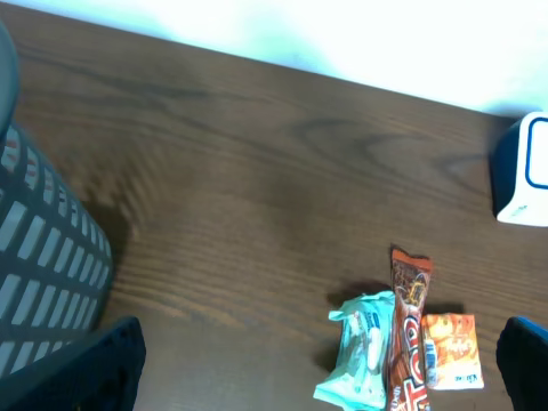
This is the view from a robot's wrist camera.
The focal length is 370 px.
| the packet near (352, 388) depth along approach from the fingertips (centimeters) | 16.6 |
| horizontal and vertical end effector correction for the packet near (352, 388) (centimeters) | right by 3.1 and down by 23.6 |
| camera range to the grey basket near (32, 251) (centimeters) | 22.6 |
